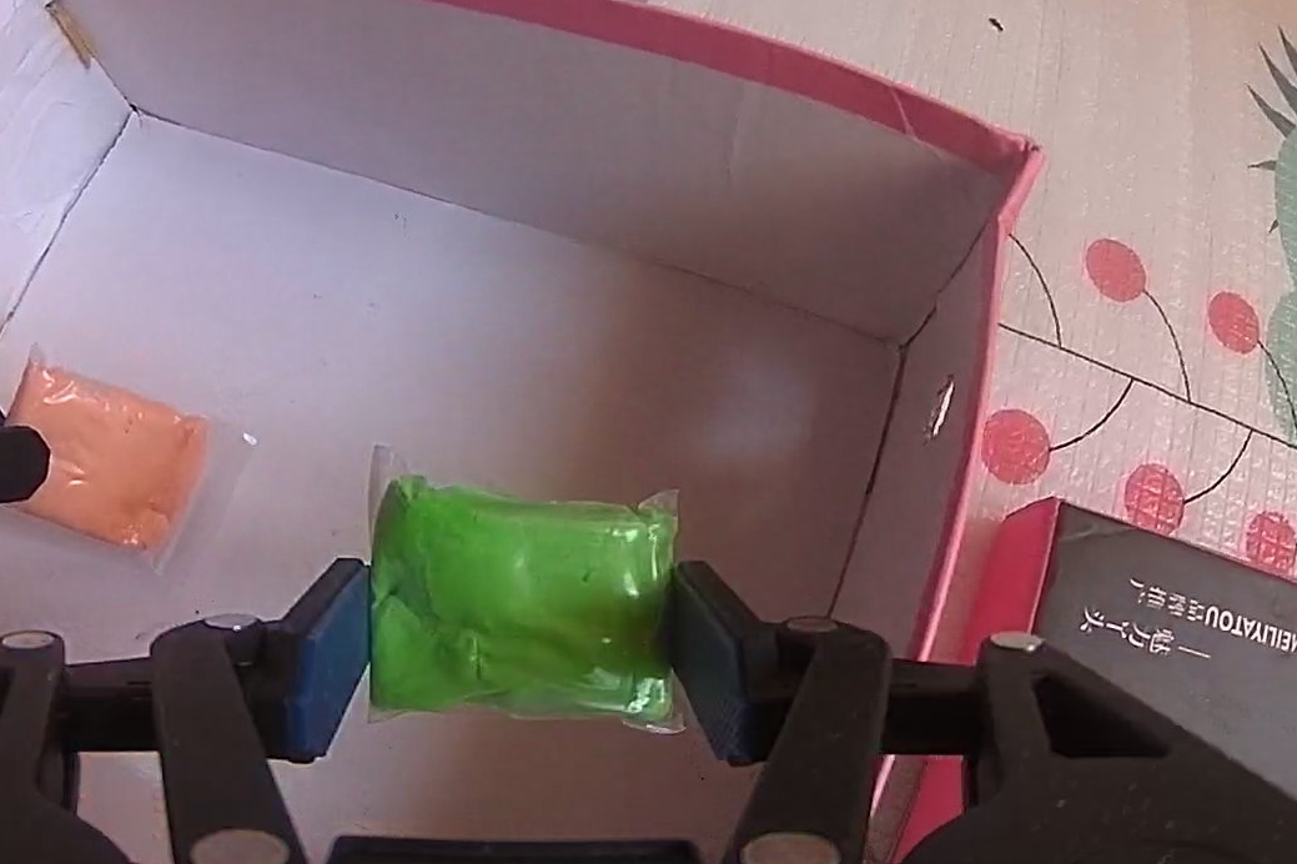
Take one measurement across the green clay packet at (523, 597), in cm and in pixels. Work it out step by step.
True span: about 3.3 cm
Opposite edges: (517, 715), (528, 501)
Span in pixels = sqrt((528 - 517)^2 + (715 - 501)^2) = 214 px
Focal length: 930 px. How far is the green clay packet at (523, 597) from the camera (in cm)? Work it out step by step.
Distance = focal length * true span / span in pixels = 930 * 3.3 / 214 = 14.3 cm
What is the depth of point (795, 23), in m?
0.311
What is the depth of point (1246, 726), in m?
0.179
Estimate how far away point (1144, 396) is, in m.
0.249
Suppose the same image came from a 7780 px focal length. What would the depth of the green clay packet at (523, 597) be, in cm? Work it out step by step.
Distance = focal length * true span / span in pixels = 7780 * 3.3 / 214 = 120.0 cm
